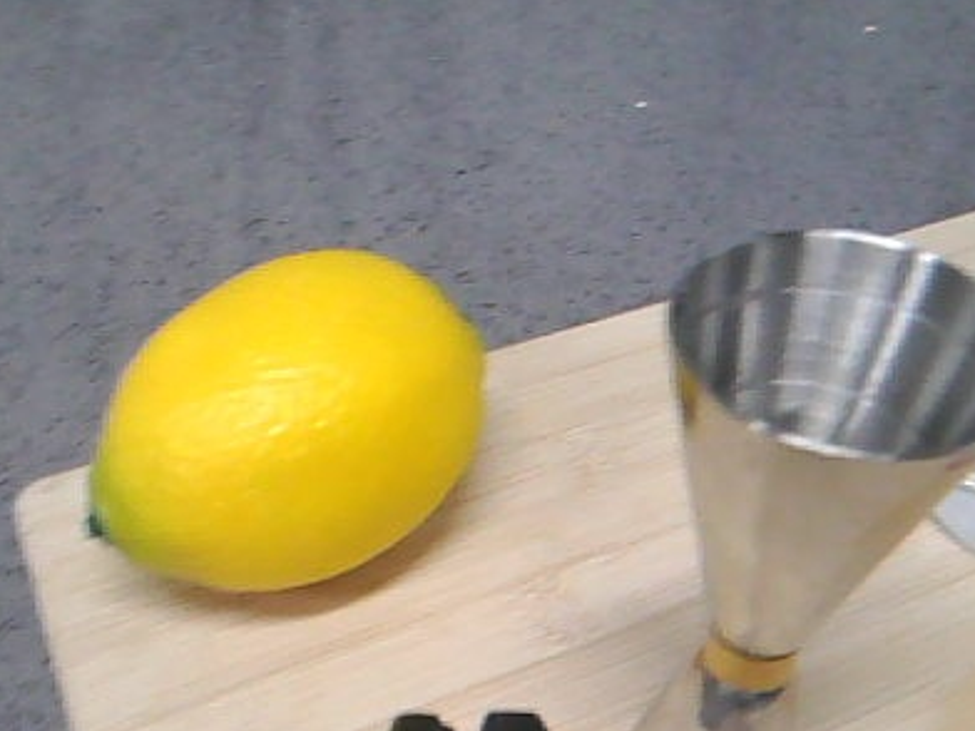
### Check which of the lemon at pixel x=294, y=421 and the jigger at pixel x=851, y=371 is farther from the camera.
lemon

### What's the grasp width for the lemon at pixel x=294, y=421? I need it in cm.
8.4

